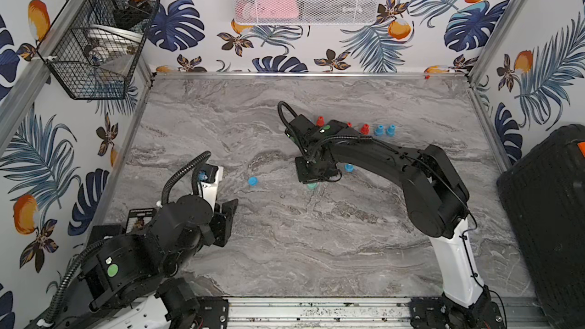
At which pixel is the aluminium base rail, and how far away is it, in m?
(367, 321), 0.769 m
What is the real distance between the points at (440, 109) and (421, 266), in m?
0.531
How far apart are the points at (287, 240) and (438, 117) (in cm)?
63.8
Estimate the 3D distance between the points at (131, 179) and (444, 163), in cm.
83.7
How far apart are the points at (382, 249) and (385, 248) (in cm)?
0.8
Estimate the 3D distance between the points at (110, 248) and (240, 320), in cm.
43.0
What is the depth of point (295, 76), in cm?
129.3
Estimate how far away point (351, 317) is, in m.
0.769
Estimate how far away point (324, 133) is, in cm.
72.0
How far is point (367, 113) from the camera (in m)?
1.143
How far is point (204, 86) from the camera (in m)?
1.216
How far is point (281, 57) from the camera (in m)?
1.233
